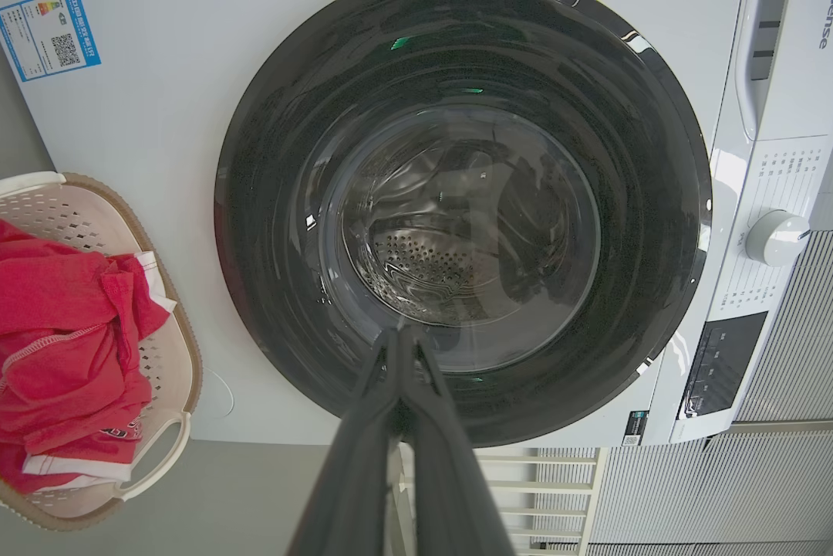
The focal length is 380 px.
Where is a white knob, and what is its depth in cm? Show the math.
Location: (779, 232)
Endpoints: (768, 264), (786, 212)
Size in pixels = √((786 − 768)² + (264 − 212)²) = 55 px
Real size ≈ 5.0 cm
Depth = focal length × real size / size in pixels = 380 × 5.0 / 55 = 34.5 cm
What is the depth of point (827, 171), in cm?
31.2
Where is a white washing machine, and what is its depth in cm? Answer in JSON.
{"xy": [515, 174], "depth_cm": 36.2}
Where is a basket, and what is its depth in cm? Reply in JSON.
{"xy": [62, 207], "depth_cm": 32.3}
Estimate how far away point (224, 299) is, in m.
0.434
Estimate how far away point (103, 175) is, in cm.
38.3
